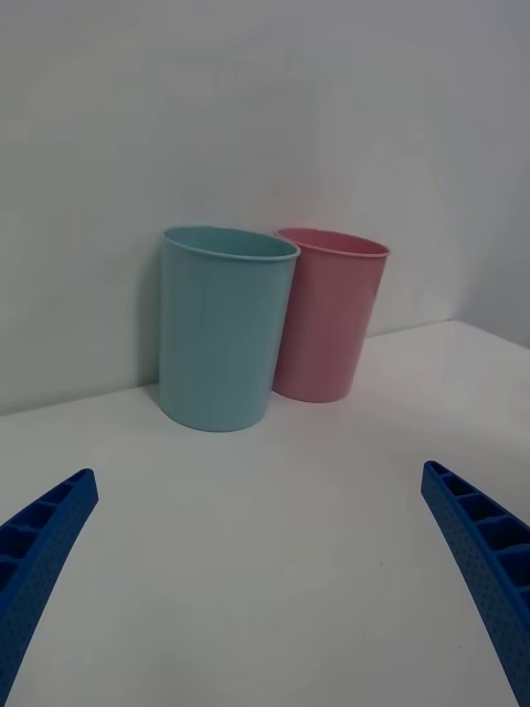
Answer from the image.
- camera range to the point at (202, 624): 29.9 centimeters
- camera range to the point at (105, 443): 48.5 centimeters
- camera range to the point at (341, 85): 61.2 centimeters
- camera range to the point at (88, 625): 29.0 centimeters
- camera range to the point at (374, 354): 83.5 centimeters
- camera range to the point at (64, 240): 47.5 centimeters
